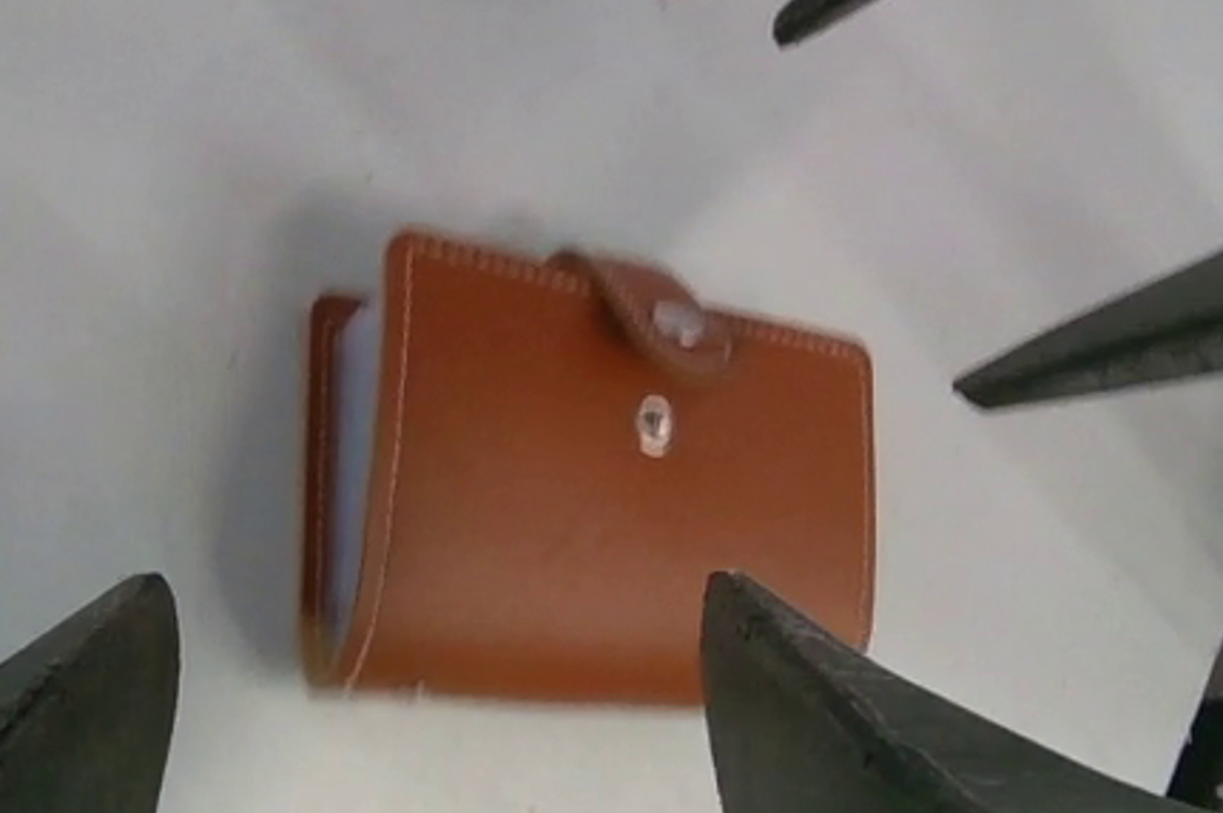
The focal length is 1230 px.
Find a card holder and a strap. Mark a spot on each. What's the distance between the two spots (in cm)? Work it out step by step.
Card holder: at (607, 433), depth: about 21.2 cm
Strap: at (681, 336), depth: about 21.5 cm
Difference in the image plane: about 2.2 cm
Depth difference = 21.5 - 21.2 = 0.3 cm
Straight-line distance = sqrt(difference in the image plane^2 + depth difference^2) = sqrt(2.2^2 + 0.3^2) = 2.2 cm
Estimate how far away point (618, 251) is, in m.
0.260
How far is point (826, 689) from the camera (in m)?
0.103
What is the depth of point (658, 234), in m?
0.266
